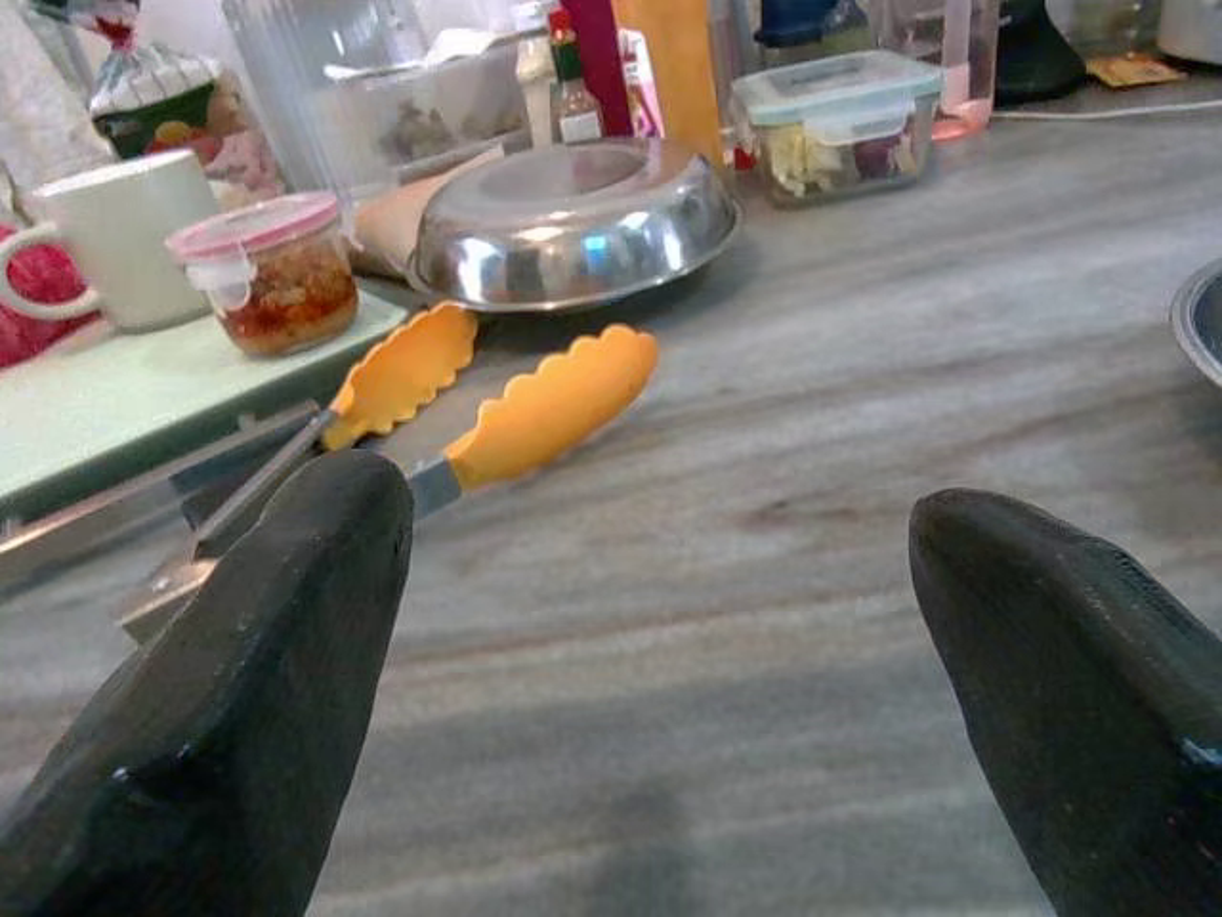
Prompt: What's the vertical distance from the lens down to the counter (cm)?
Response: 13.9 centimetres

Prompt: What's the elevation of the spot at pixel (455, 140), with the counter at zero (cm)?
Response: 4.5 centimetres

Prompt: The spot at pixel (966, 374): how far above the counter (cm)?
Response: 0.0 centimetres

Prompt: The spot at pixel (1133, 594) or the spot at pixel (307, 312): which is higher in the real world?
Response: The spot at pixel (1133, 594)

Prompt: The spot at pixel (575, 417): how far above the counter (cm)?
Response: 1.8 centimetres

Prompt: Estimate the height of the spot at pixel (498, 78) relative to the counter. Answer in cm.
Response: 8.0 centimetres

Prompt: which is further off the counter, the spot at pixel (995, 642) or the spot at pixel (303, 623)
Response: The spot at pixel (303, 623)

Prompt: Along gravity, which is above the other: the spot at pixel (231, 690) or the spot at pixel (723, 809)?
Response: The spot at pixel (231, 690)

